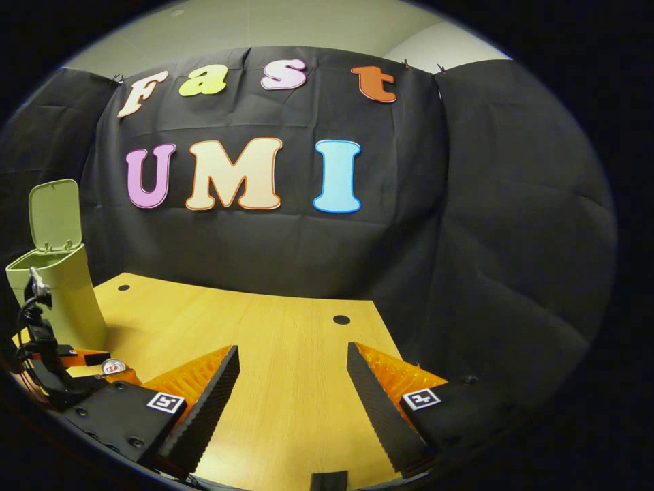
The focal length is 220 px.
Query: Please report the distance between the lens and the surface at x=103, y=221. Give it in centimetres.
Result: Approximately 63.6 cm.
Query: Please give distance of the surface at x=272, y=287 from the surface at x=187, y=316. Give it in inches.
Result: Approximately 12.7 in.
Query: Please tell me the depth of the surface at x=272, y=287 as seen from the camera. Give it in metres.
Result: Approximately 0.754 m.
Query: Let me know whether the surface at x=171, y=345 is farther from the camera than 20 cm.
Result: Yep.
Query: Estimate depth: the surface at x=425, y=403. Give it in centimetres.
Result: Approximately 6.4 cm.
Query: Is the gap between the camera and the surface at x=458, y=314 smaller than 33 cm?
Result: Nope.
